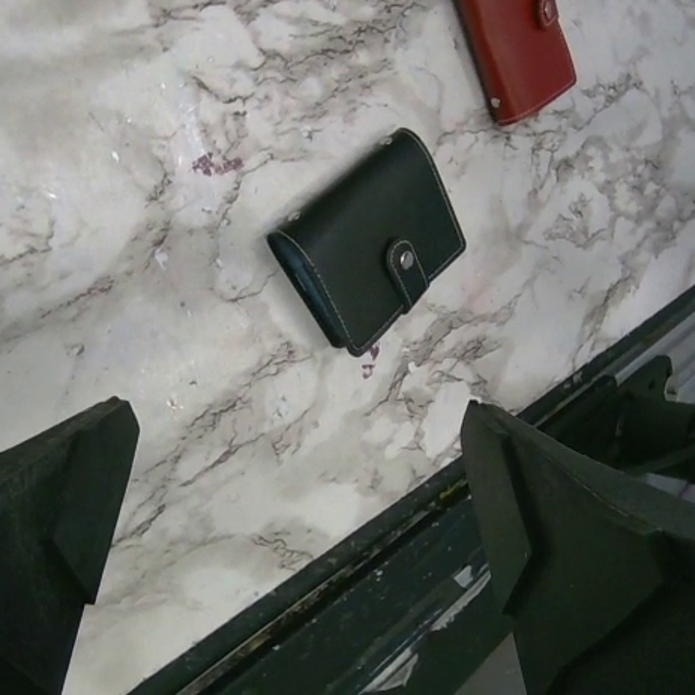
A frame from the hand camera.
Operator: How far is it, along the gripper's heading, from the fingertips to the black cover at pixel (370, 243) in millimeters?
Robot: 147
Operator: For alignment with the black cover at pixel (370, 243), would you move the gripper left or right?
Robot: right
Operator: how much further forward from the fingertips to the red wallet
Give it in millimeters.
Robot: 299
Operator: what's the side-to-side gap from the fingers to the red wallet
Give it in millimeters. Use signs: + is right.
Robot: 120
